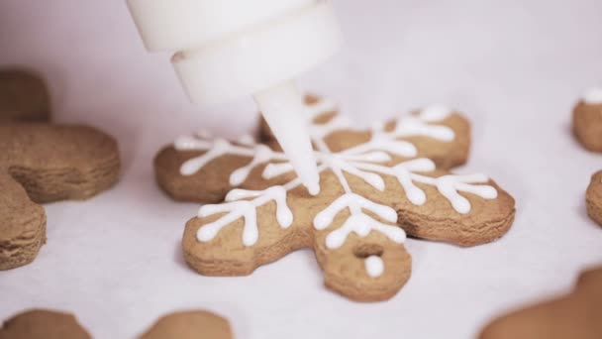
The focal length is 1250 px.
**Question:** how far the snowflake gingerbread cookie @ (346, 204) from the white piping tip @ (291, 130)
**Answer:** Straight line: 2.4 cm.

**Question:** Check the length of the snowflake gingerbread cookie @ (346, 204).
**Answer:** About 8.8 cm.

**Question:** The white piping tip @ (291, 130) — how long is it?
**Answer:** It comes to about 2.9 cm.

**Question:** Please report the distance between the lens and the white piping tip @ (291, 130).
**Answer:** The depth is 31.6 cm.

